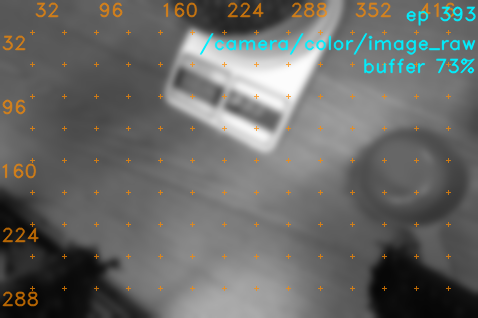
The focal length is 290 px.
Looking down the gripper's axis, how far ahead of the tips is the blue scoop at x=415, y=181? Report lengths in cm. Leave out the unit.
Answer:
17.8
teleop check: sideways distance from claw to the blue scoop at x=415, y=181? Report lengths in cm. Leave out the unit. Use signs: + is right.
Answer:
+17.3
